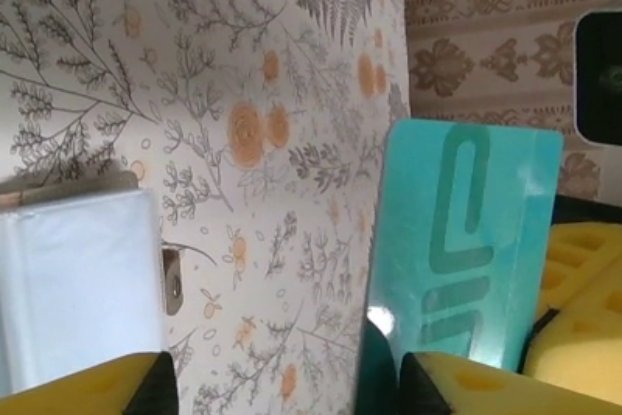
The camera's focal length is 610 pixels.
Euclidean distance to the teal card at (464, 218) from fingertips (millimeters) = 38
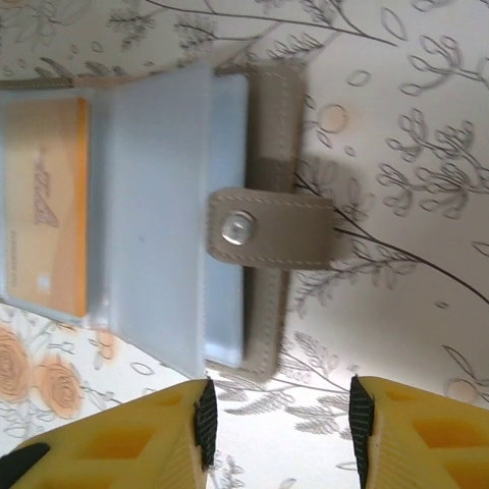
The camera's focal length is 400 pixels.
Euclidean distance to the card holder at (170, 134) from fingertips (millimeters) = 90
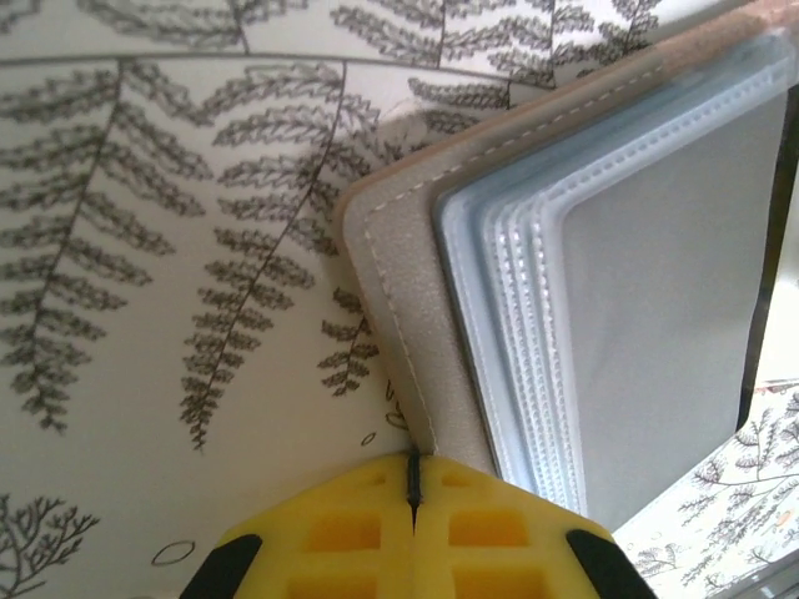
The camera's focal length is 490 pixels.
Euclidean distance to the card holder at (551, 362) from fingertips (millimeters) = 35
